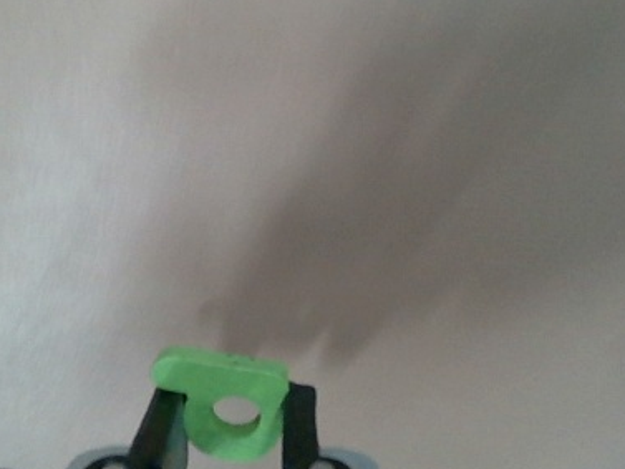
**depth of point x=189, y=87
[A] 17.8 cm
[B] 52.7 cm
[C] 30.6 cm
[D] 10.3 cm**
A

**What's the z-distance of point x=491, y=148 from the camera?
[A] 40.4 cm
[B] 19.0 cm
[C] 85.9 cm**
B

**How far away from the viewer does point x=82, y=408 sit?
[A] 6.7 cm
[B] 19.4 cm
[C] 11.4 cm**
B

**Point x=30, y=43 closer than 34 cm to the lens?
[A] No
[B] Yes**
B

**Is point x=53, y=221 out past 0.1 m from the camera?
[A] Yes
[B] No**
A

